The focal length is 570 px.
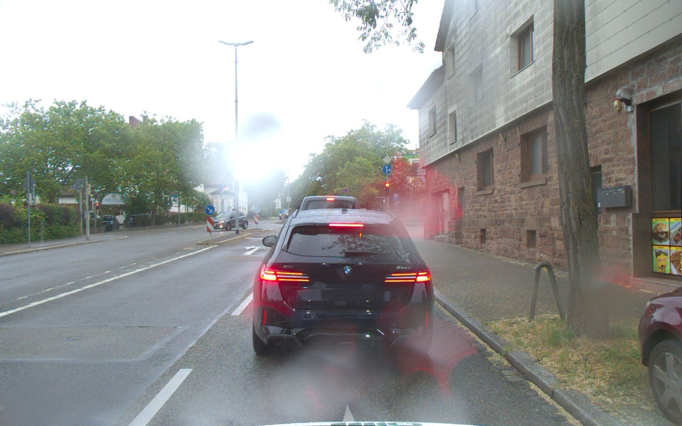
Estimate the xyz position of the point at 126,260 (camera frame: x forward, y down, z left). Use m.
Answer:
(17.07, 1.45, 6.54)

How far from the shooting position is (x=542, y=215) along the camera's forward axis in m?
13.9

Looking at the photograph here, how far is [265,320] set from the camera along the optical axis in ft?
17.0

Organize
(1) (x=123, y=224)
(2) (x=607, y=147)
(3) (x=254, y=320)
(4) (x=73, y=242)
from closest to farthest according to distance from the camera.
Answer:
(3) (x=254, y=320)
(2) (x=607, y=147)
(4) (x=73, y=242)
(1) (x=123, y=224)

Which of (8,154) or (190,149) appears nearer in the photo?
(8,154)

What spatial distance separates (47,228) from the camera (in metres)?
30.2

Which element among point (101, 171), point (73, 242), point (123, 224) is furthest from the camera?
point (123, 224)

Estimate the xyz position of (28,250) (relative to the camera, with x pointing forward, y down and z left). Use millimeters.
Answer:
(23290, 1590, 12895)

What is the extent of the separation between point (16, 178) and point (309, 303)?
5232cm

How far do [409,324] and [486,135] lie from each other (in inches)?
535

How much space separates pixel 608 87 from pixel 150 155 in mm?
49408

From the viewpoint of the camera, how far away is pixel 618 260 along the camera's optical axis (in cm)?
1039

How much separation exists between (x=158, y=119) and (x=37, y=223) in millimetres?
28178

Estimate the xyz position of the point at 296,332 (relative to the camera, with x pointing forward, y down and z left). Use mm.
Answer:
(5257, 1070, 458)

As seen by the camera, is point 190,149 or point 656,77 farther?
point 190,149

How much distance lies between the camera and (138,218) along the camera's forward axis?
5687 cm

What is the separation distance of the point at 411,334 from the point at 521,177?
11.0 m

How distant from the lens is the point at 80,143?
53045mm

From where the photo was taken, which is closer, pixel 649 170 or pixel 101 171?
pixel 649 170

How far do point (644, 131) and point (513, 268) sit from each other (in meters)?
4.46

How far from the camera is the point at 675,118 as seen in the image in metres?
9.30

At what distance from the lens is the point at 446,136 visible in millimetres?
22295

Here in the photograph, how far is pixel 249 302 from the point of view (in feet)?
17.3
